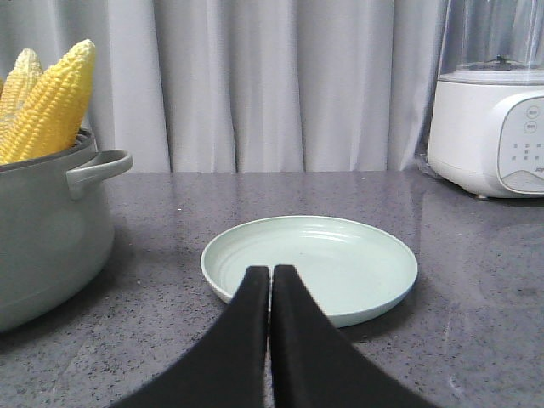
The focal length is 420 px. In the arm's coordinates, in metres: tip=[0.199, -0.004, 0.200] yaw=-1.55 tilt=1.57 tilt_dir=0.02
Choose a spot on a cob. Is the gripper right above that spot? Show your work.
Cob: pixel (46, 125)
Where the gripper would land: below the image
Gap right in the image ~ -0.176 m
Gap up in the image ~ 0.234 m
Image right, in the arm's axes = (cos(yaw), sin(yaw)) = (cos(-1.55), sin(-1.55)) = (0.021, -1.000)
Image up, in the arm's axes = (-sin(yaw), cos(yaw)) = (1.000, 0.021)
Move = gap right * image right + gap up * image up = -0.176 * (0.021, -1.000) + 0.234 * (1.000, 0.021) = (0.230, 0.181) m
New position = tip + move = (0.199, -0.004) + (0.230, 0.181) = (0.429, 0.177) m
Length of the move = sqrt(0.230**2 + 0.181**2) = 0.293 m
Lined up (within 0.02 m)? 0.293 >= 0.02, so no
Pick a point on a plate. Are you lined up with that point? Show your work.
Plate: pixel (358, 271)
Where the gripper would land: below the image
Gap right in the image ~ 0.082 m
Gap up in the image ~ 0.247 m
Image right, in the arm's axes = (cos(yaw), sin(yaw)) = (cos(-1.55), sin(-1.55)) = (0.021, -1.000)
Image up, in the arm's axes = (-sin(yaw), cos(yaw)) = (1.000, 0.021)
Move = gap right * image right + gap up * image up = 0.082 * (0.021, -1.000) + 0.247 * (1.000, 0.021) = (0.249, -0.077) m
New position = tip + move = (0.199, -0.004) + (0.249, -0.077) = (0.448, -0.081) m
Length of the move = sqrt(0.249**2 + (-0.077)**2) = 0.261 m
Lined up (within 0.02 m)? 0.261 >= 0.02, so no
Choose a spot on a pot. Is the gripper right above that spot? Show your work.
Pot: pixel (55, 220)
Where the gripper would land: below the image
Gap right in the image ~ -0.165 m
Gap up in the image ~ 0.196 m
Image right, in the arm's axes = (cos(yaw), sin(yaw)) = (cos(-1.55), sin(-1.55)) = (0.021, -1.000)
Image up, in the arm's axes = (-sin(yaw), cos(yaw)) = (1.000, 0.021)
Move = gap right * image right + gap up * image up = -0.165 * (0.021, -1.000) + 0.196 * (1.000, 0.021) = (0.193, 0.169) m
New position = tip + move = (0.199, -0.004) + (0.193, 0.169) = (0.392, 0.165) m
Length of the move = sqrt(0.193**2 + 0.169**2) = 0.257 m
Lined up (within 0.02 m)? 0.257 >= 0.02, so no
